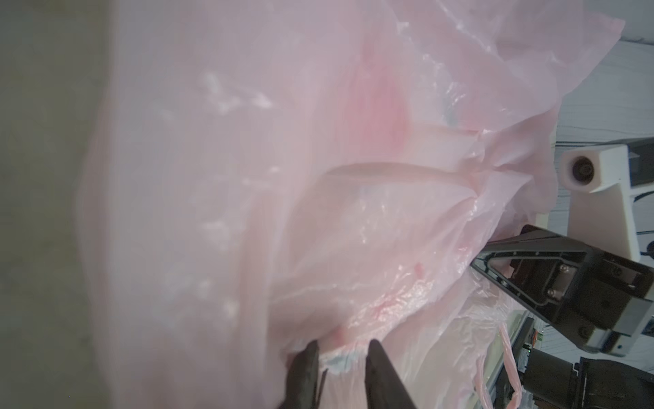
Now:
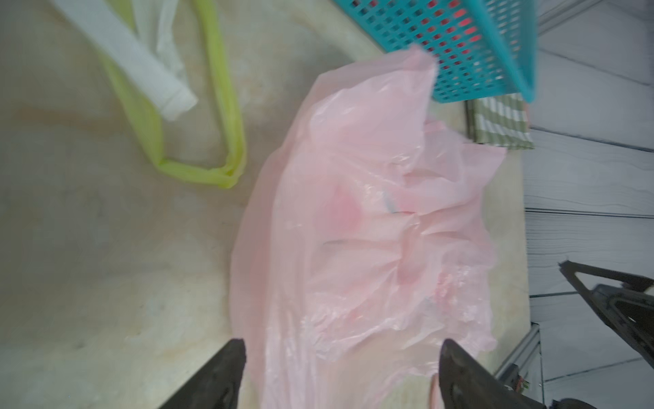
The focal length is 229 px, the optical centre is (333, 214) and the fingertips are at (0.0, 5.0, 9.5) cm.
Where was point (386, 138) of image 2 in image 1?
out of view
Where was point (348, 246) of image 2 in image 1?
[395, 176]
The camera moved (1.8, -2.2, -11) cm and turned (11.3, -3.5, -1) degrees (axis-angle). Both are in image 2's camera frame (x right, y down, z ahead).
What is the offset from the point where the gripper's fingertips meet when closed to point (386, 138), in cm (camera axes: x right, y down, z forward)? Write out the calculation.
In image 1: out of view, so can't triangulate
Estimated depth ≈ 18.0 cm
Right of the camera ≈ 4.1 cm
Down from the camera ≈ -5.6 cm
From the fingertips = (right, down, depth) - fingertips = (4.1, -5.6, 18.0) - (0.0, 5.0, 9.5) = (4.1, -10.6, 8.5) cm
Would closing now pinch that exact spot? no
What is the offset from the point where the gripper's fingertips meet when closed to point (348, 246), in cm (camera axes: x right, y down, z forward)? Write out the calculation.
In image 1: (395, 176)
Lens distortion: small
Without the rotation = (395, 176) rotated by (-11.3, 3.5, 1) degrees = (410, 222)
Parallax in x = 410 - 348 = 62 px
Pixels from centre = 410 - 333 = 77 px
Depth = (focal length * move right - pixels from centre * move ahead) / parallax = (229 * 1.8 - 77 * (-11)) / 62 = (412.2 - (-847)) / 62 = 1259.2 / 62 = 20.3 cm
Right of the camera = (x - centre x) * depth / focal length = (348 - 333) * 20.3 / 229 = 1.3 cm
Down from the camera = (y - centre y) * depth / focal length = (246 - 214) * 20.3 / 229 = 2.8 cm
From the fingertips = (right, down, depth) - fingertips = (1.3, 2.8, 20.3) - (0.0, 5.0, 9.5) = (1.3, -2.2, 10.8) cm
Would closing now pinch that exact spot? no
